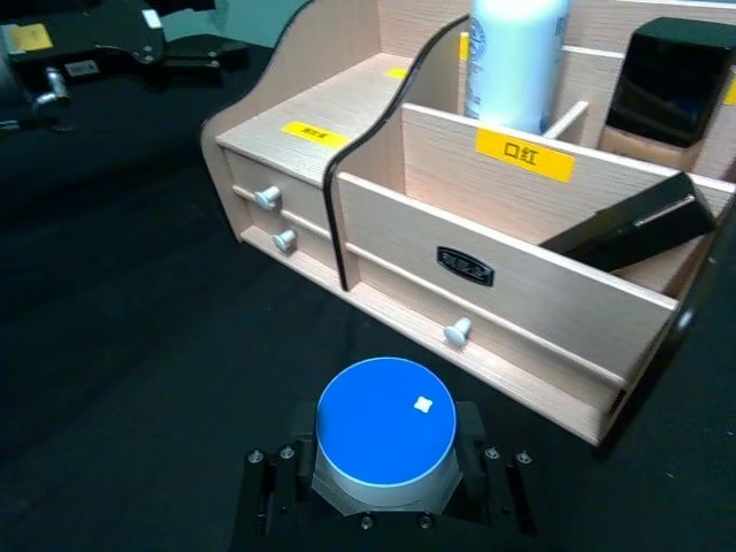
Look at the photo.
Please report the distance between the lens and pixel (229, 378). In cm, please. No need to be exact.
26 cm
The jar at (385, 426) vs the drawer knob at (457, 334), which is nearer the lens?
The jar
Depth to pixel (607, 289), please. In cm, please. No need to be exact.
16 cm
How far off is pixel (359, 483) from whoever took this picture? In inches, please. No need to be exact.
6 in
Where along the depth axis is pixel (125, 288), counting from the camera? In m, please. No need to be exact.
0.32 m
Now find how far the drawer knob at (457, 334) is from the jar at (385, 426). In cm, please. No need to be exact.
9 cm
